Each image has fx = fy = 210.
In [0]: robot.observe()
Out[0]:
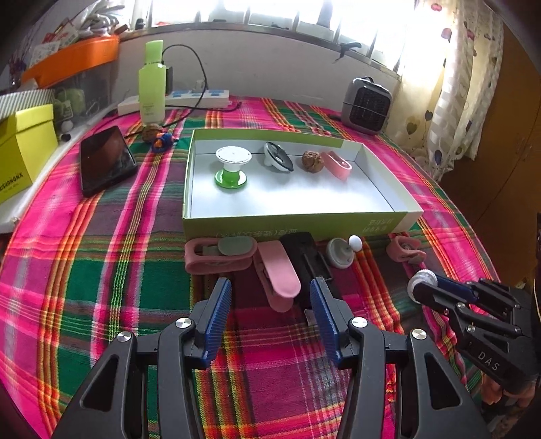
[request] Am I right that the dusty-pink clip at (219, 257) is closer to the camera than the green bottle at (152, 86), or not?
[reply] Yes.
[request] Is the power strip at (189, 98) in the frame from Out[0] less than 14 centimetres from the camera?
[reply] No.
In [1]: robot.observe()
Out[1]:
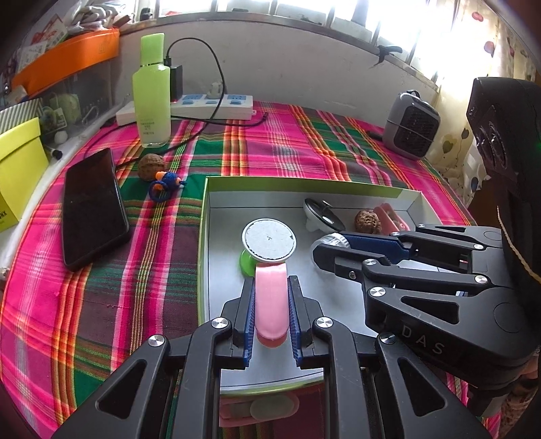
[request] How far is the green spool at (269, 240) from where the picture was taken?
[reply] The camera is 12.6 centimetres from the green spool at (269, 240).
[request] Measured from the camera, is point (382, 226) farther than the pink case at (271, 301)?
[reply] Yes.
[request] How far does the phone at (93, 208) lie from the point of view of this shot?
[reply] It's roughly 14.4 centimetres from the lens.
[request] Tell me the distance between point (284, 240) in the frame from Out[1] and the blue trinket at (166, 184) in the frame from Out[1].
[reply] 12.0 centimetres or so.
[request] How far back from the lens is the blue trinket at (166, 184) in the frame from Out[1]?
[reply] Estimated at 16.8 centimetres.
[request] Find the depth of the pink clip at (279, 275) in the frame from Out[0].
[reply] Maybe 12.5 centimetres.
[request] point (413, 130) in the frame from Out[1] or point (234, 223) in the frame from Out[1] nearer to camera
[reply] point (234, 223) in the frame from Out[1]
